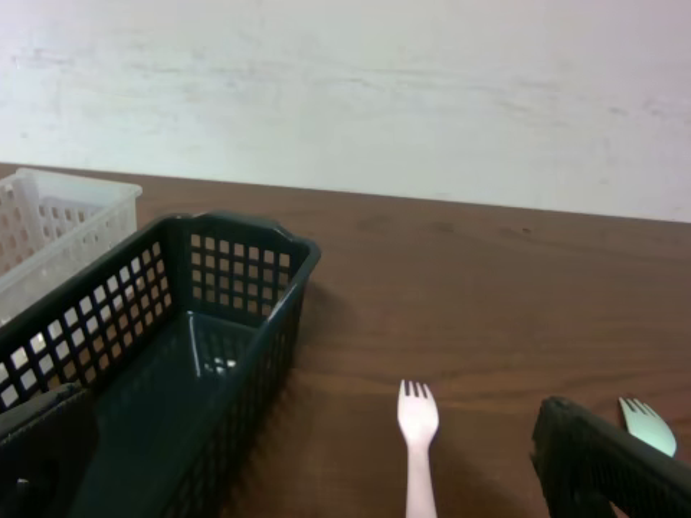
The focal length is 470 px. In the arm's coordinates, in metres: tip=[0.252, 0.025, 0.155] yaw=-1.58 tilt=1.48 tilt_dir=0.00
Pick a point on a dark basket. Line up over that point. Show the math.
Dark basket: at (182, 304)
Spot straight below the gripper: below the image
Gap right in the image ≈ -0.106 m
Gap up in the image ≈ 0.239 m
Image right, in the arm's axes = (cos(yaw), sin(yaw)) = (cos(-1.58), sin(-1.58)) = (-0.009, -1.000)
Image up, in the arm's axes = (-sin(yaw), cos(yaw)) = (1.000, -0.009)
Move = gap right × image right + gap up × image up = -0.106 × (-0.009, -1.000) + 0.239 × (1.000, -0.009) = (0.240, 0.104) m
Goal = tip + move = (0.252, 0.025) + (0.240, 0.104) = (0.492, 0.129) m
Distance to move = √(0.240² + 0.104²) = 0.262 m
Lined up before moving (within 0.02 m)? 0.262 ≥ 0.02, so no
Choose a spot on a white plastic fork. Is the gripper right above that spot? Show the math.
White plastic fork: at (647, 425)
Spot straight below the gripper: below the image
Gap right in the image ≈ 0.211 m
Gap up in the image ≈ 0.140 m
Image right, in the arm's axes = (cos(yaw), sin(yaw)) = (cos(-1.58), sin(-1.58)) = (-0.009, -1.000)
Image up, in the arm's axes = (-sin(yaw), cos(yaw)) = (1.000, -0.009)
Move = gap right × image right + gap up × image up = 0.211 × (-0.009, -1.000) + 0.140 × (1.000, -0.009) = (0.138, -0.212) m
Goal = tip + move = (0.252, 0.025) + (0.138, -0.212) = (0.390, -0.187) m
Distance to move = √(0.138² + (-0.212)²) = 0.253 m
Lined up (within 0.02 m)? 0.253 ≥ 0.02, so no
